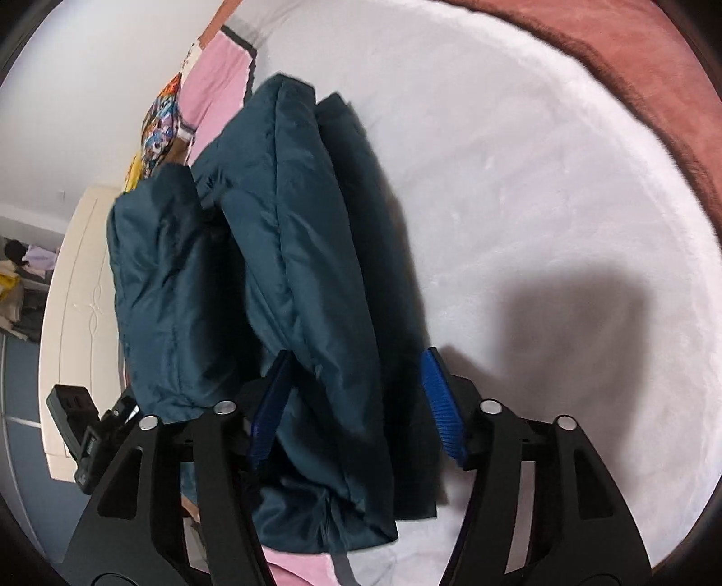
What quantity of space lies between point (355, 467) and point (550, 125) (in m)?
0.21

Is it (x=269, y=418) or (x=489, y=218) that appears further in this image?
(x=489, y=218)

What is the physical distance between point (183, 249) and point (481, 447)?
0.511 ft

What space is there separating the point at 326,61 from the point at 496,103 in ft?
0.81

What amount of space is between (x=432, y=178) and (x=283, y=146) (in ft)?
0.32

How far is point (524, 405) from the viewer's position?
0.368 ft

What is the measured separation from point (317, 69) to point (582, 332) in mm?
384

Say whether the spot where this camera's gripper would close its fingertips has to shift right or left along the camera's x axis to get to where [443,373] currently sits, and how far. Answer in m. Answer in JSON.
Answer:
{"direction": "right", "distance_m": 0.031}

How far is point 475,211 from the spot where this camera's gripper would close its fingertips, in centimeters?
10.9

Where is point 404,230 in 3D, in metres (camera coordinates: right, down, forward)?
(0.029, -0.040, 0.177)

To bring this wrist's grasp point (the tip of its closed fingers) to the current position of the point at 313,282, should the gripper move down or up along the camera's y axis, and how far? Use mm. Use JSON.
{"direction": "up", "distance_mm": 40}

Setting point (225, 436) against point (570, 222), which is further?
point (570, 222)

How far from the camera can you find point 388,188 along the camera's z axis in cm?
18.8

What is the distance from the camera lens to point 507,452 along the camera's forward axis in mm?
56

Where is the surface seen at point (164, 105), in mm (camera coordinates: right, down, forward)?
(-803, -763, 712)

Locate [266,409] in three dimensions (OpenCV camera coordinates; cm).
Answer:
(-3.1, 4.0, 8.2)

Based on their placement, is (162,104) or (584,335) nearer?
(584,335)

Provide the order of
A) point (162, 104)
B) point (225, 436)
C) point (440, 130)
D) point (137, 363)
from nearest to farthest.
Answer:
point (225, 436) → point (137, 363) → point (440, 130) → point (162, 104)

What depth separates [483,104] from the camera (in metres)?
0.14

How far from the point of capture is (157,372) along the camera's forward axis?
0.393 feet

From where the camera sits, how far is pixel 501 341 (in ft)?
0.42

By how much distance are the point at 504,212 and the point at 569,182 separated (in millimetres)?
45

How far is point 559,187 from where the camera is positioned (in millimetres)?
114

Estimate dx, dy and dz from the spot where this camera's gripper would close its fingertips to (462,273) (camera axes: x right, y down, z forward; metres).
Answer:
(0.057, -0.046, 0.020)

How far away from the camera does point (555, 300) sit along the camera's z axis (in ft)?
0.36

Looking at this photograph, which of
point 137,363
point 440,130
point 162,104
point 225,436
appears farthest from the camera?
point 162,104

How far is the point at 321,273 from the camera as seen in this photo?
4.71 inches
